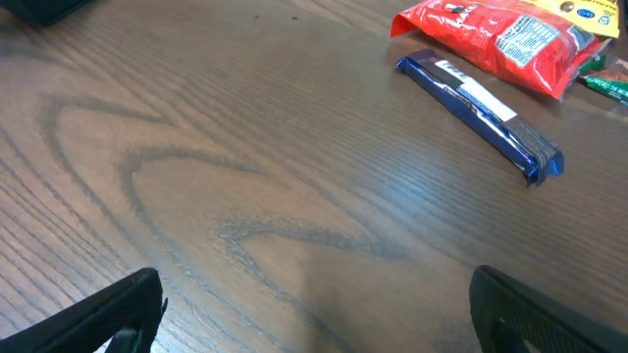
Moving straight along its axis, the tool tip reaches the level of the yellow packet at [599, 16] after 26 centimetres.
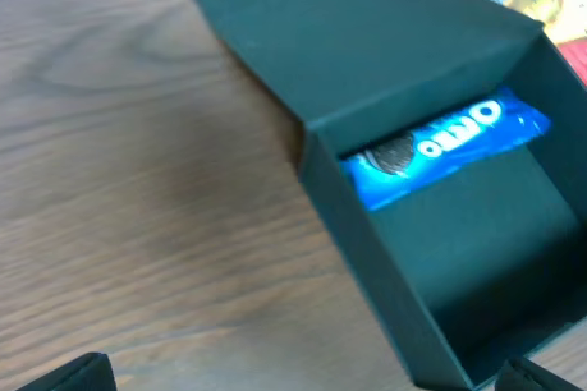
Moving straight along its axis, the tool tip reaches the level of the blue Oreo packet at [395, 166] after 22 centimetres.
